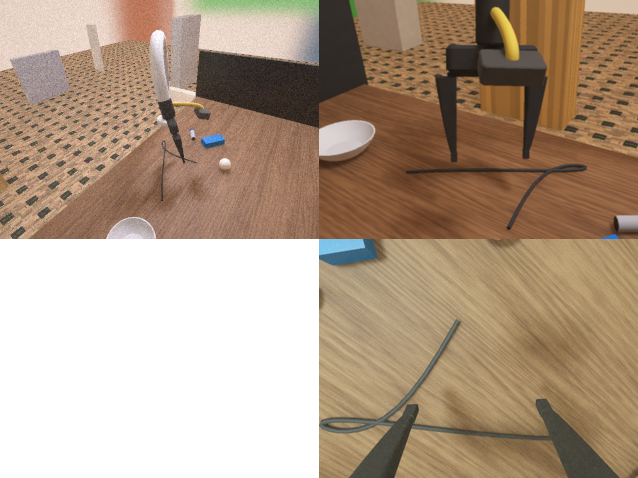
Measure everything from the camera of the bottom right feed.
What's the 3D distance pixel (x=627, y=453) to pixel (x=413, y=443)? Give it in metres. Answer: about 0.295 metres
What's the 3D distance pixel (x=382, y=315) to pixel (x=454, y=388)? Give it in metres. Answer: about 0.111 metres
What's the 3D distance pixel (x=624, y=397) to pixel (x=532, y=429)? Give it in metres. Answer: about 0.131 metres
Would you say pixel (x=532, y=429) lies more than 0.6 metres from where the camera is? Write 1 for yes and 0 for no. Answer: 0
